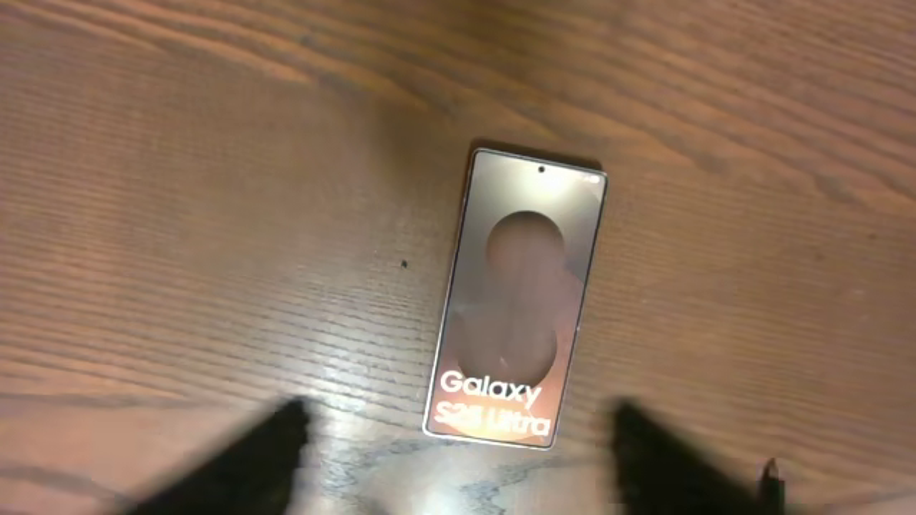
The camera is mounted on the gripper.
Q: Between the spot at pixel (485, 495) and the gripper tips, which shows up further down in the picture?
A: the spot at pixel (485, 495)
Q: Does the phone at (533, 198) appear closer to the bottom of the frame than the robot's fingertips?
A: no
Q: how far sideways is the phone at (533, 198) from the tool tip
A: right by 39 mm
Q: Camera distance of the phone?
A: 254 mm
